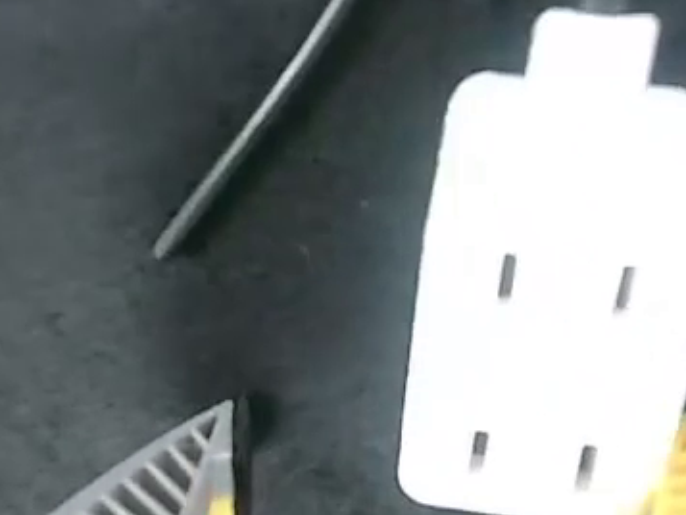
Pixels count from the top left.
distance from camera to the white outlet socket at (571, 298)	96 millimetres
pixel (281, 362) camera distance	119 millimetres
pixel (602, 150) observed depth	91 millimetres
dist the white outlet socket at (571, 298) to pixel (339, 318)	33 millimetres
range to pixel (339, 318)	117 millimetres
range to pixel (156, 91)	107 millimetres
estimated 3D distance, pixel (156, 91) to pixel (425, 85)	33 millimetres
viewer distance to pixel (650, 339)	97 millimetres
